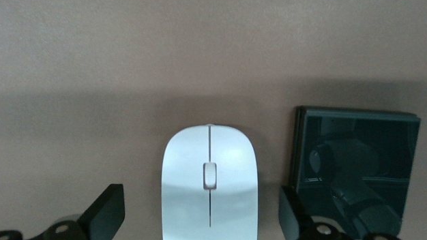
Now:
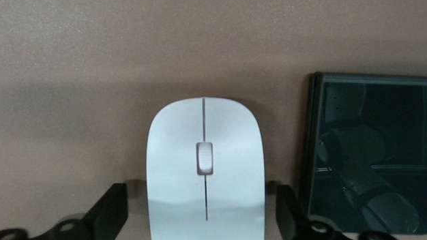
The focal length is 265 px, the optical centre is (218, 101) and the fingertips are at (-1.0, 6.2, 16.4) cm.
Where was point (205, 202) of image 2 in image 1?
[209, 212]
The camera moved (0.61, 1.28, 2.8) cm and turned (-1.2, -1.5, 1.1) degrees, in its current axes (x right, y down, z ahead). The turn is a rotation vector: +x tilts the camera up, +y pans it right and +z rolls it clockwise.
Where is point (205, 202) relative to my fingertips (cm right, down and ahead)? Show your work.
Match in image 1: (209, 212)
Lens distortion: small
With the camera's turn undone = (209, 212) rotated by (1.2, 1.5, -1.1) degrees = (218, 206)
Shift in x = 218 - 205 = 13 px
Pixels from centre = 218 - 218 = 0 px
Depth = (focal length * move right - pixels from centre * move ahead) / shift = (265 * 0.61 - 0 * 2.8) / 13 = (161.65 - 0) / 13 = 161.65 / 13 = 12.4 cm
Right of the camera = (x - centre x) * depth / focal length = (205 - 218) * 12.4 / 265 = -0.6 cm
Down from the camera = (y - centre y) * depth / focal length = (202 - 101) * 12.4 / 265 = 4.7 cm
From the fingertips = (right, down, depth) - fingertips = (-0.6, 4.7, 12.4) - (-1.0, 6.2, 16.4) = (0.4, -1.5, -4.0) cm
Between the fingers? maybe
